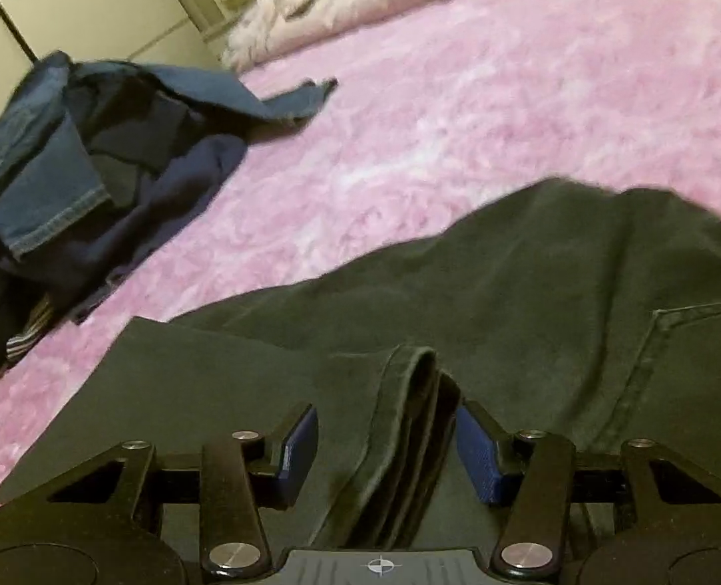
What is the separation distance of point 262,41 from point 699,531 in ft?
3.694

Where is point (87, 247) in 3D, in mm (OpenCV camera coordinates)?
(-320, -52, 518)

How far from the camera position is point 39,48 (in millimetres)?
1285

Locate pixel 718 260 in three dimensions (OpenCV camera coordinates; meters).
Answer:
(0.137, -0.012, 0.154)

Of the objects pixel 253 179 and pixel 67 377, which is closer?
pixel 67 377

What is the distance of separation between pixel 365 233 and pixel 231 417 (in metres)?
0.187

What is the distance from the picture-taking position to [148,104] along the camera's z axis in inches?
23.19

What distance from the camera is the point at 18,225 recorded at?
1.583ft

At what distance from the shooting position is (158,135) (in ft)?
1.930

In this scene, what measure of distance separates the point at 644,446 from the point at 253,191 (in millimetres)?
499

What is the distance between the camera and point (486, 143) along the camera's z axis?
1.217ft

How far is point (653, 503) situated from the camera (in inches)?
2.45

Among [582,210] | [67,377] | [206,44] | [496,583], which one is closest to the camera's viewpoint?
[496,583]

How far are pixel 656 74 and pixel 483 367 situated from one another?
312mm

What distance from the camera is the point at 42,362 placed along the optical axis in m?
0.476

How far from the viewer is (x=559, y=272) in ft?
0.670

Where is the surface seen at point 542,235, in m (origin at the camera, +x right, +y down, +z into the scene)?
(0.087, -0.027, 0.225)

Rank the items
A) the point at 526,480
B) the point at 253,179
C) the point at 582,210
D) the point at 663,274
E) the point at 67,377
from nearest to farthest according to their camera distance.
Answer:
the point at 526,480, the point at 663,274, the point at 582,210, the point at 67,377, the point at 253,179

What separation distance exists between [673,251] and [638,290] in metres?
0.022

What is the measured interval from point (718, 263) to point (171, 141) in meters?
0.613

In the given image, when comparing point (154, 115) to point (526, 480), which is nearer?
point (526, 480)

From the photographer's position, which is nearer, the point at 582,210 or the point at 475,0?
the point at 582,210

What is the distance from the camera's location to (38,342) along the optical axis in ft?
1.730
